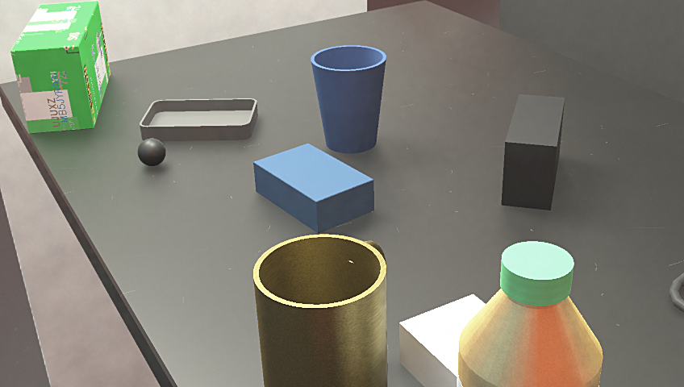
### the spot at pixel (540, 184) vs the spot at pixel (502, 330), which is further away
the spot at pixel (540, 184)

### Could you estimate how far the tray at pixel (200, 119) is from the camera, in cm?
88.9 cm

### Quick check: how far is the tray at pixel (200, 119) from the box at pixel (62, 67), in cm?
14.5 cm

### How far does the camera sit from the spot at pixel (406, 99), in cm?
92.6 cm

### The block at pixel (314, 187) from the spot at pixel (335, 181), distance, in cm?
2.0 cm

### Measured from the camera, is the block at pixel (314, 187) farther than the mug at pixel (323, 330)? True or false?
true

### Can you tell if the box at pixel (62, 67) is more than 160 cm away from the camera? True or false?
false

